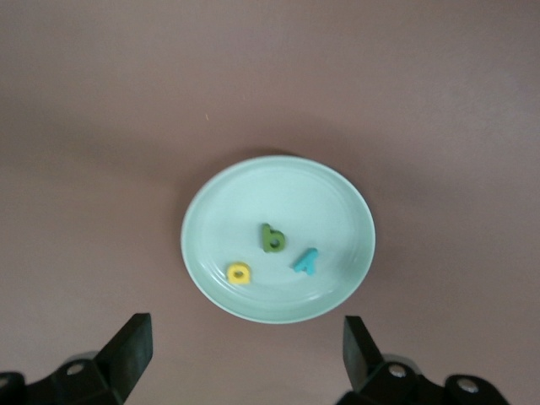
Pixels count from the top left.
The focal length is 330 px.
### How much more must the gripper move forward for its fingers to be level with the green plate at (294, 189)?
17.5 centimetres.

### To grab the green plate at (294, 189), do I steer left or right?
Right.

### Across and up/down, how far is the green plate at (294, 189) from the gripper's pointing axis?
3.5 centimetres right / 5.4 centimetres up.

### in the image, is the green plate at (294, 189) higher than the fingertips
Yes.

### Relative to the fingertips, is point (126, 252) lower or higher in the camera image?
Higher.

